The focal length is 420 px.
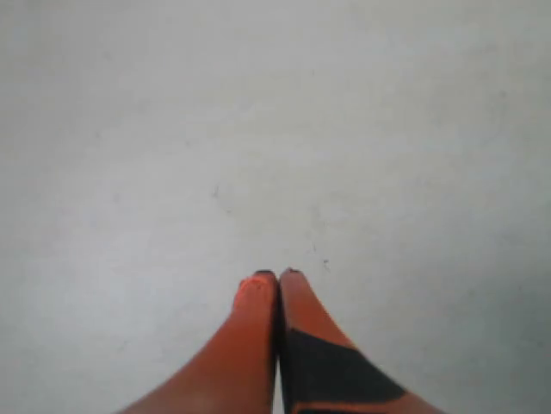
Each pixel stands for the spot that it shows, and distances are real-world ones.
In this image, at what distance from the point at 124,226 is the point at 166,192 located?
0.035 meters

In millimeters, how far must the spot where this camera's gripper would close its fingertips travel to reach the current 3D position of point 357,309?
153

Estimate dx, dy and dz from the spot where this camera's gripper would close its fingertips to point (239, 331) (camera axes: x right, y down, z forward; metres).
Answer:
(-0.008, -0.004, -0.036)

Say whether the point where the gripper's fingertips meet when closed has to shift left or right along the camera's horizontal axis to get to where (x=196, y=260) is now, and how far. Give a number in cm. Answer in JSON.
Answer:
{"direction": "left", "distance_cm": 5.2}

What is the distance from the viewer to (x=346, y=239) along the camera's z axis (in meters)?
0.270

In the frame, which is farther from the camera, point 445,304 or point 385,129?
point 385,129

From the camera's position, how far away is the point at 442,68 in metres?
0.295

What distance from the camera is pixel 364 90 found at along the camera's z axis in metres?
0.296

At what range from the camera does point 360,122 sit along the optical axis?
0.290 metres

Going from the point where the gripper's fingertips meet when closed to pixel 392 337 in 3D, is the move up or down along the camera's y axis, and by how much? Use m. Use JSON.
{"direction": "down", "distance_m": 0.057}

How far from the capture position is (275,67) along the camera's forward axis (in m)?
0.308

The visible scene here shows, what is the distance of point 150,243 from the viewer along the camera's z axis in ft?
0.921

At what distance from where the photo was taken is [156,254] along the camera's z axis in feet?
0.914

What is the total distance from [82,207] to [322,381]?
26.5 centimetres

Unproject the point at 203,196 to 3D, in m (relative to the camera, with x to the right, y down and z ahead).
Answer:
(-0.048, 0.006, 0.286)

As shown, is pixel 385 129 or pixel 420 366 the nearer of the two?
pixel 420 366

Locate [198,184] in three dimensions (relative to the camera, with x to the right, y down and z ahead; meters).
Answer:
(-0.052, -0.003, 0.288)

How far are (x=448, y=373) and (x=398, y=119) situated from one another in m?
0.159

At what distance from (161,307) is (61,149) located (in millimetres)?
135

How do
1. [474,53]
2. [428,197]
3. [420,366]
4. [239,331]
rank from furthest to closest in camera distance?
[474,53] > [428,197] > [420,366] > [239,331]

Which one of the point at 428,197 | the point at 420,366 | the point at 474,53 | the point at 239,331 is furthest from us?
the point at 474,53

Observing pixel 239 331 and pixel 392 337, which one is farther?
pixel 392 337

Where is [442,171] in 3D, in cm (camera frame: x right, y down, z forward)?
(10.8, -1.1, 27.6)

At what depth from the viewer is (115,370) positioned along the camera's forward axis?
0.263m

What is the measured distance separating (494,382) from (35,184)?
318 mm

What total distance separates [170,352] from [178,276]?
0.149 feet

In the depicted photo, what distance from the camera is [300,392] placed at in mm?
64
